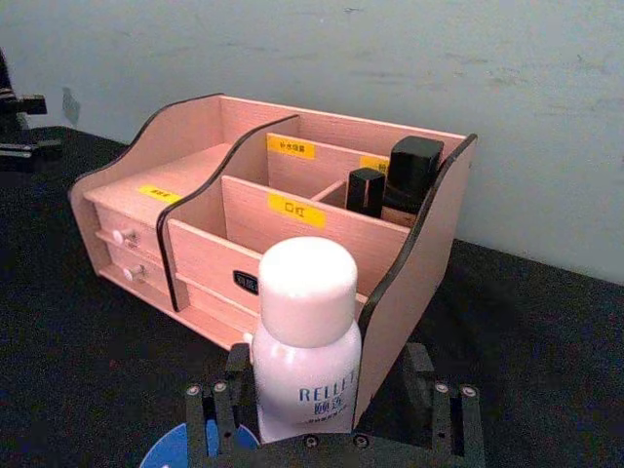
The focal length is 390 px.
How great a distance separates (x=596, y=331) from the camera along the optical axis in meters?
0.301

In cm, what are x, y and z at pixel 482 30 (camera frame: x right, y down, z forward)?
(15.5, -18.3, 34.2)

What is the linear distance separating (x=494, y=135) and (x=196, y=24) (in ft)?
1.322

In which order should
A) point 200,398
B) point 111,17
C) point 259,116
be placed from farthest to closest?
point 111,17 > point 259,116 > point 200,398

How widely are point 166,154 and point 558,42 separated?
1.206 feet

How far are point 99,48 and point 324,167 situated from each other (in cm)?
54.6

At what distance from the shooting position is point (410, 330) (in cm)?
29.7

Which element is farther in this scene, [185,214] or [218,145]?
[218,145]

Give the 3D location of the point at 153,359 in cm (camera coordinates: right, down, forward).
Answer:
(-11.3, 9.1, 27.8)

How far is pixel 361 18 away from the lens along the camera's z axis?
1.289 ft

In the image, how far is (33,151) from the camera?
334mm

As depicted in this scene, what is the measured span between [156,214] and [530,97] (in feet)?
1.117

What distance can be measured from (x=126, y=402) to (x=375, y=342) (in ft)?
0.548

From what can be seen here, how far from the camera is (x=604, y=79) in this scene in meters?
0.312

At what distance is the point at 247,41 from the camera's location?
47.9 centimetres

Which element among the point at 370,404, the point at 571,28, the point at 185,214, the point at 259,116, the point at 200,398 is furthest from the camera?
the point at 259,116

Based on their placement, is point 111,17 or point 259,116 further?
point 111,17

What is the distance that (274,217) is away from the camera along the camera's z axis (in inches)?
11.46

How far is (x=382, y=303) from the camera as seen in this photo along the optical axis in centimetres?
20.0

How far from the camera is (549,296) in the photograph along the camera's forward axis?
1.112ft

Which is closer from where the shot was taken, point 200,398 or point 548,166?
point 200,398

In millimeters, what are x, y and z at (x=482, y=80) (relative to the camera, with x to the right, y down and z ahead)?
(163, -145, 360)

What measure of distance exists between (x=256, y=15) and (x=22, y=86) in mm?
678
